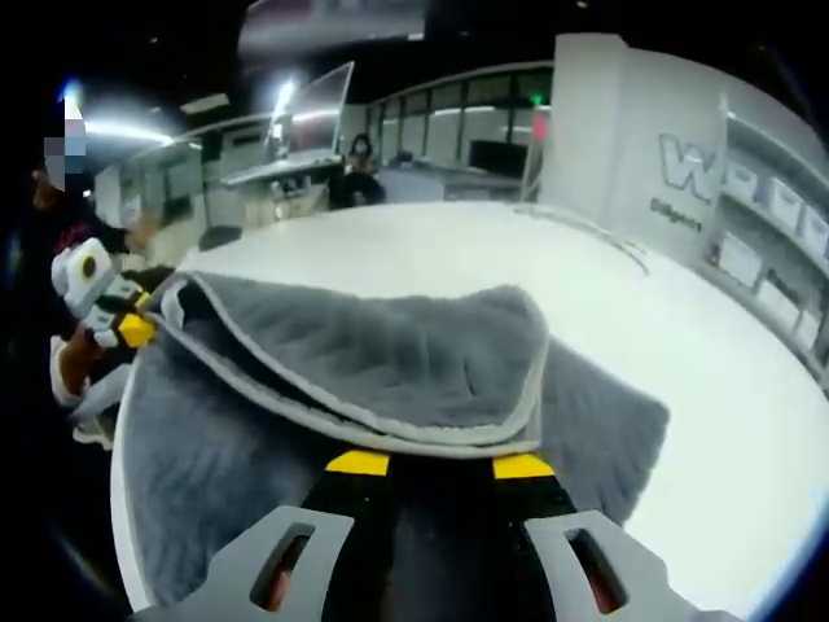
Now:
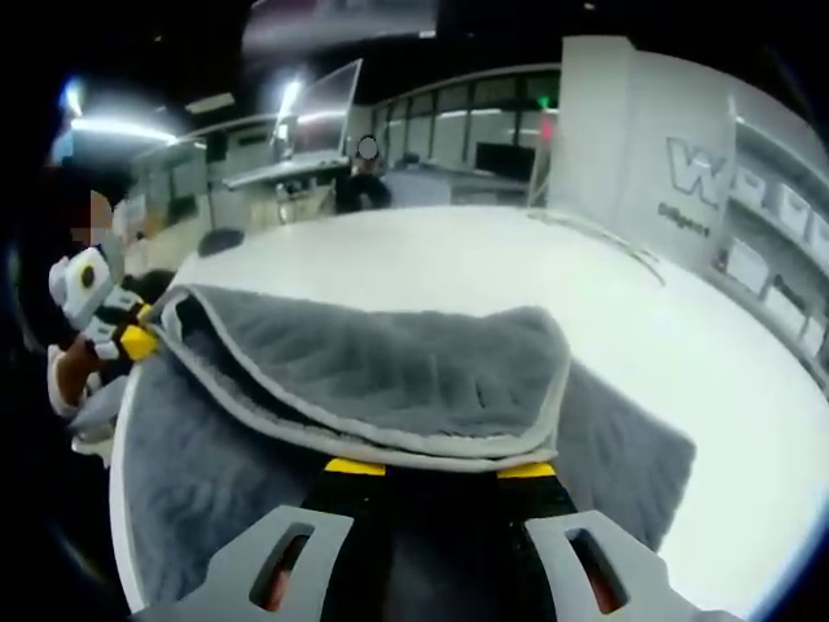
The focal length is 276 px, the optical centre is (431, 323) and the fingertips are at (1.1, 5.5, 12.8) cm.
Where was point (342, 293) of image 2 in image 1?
[338, 283]
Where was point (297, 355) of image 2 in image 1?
[296, 336]
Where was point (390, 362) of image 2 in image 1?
[384, 344]
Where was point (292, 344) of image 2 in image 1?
[291, 325]
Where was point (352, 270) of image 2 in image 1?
[346, 260]
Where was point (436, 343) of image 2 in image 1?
[425, 325]
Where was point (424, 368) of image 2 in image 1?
[414, 349]
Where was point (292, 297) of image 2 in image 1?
[288, 283]
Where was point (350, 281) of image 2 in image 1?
[344, 270]
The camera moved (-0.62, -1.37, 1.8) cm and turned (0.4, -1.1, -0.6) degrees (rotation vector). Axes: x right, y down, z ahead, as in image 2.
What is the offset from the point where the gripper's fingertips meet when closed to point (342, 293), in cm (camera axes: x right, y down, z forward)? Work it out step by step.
Same point in image 1: (338, 283)
Lens distortion: too large to triangulate
Depth ≈ 27.2 cm
Right of the camera ≈ -9.1 cm
Down from the camera ≈ -3.1 cm
Offset = (right, down, depth) − fingertips = (-9.1, -3.1, 27.2) − (1.1, 5.5, 12.8) = (-10.2, -8.6, 14.4) cm
Would closing now pinch that exact spot? no
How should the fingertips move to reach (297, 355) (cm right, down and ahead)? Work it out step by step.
Same point in image 1: (296, 336)
Lens distortion: too large to triangulate
Depth ≈ 14.0 cm
Right of the camera ≈ -7.5 cm
Down from the camera ≈ 1.8 cm
Offset = (right, down, depth) − fingertips = (-7.5, 1.8, 14.0) − (1.1, 5.5, 12.8) = (-8.6, -3.7, 1.2) cm
Would closing now pinch that exact spot? no
